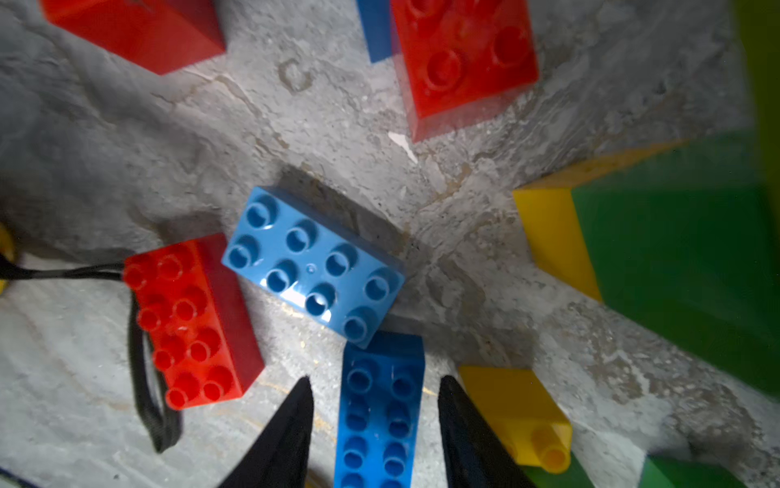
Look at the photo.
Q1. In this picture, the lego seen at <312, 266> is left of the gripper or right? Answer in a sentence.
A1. The side of the gripper that the lego seen at <312, 266> is on is the left.

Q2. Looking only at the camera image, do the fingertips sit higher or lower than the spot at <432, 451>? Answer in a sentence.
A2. In the camera image, the fingertips appear higher than the spot at <432, 451>.

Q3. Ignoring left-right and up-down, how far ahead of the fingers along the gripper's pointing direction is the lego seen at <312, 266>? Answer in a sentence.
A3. Counting only the direction the gripper points, the lego seen at <312, 266> is ahead of the jaw tips by 2.3 cm.

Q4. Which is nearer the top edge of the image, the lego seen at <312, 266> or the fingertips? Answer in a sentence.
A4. The lego seen at <312, 266> is closer to the top edge than the fingertips.

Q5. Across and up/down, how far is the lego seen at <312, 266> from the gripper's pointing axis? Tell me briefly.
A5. Move the gripper 2.5 cm left and 3.4 cm up.

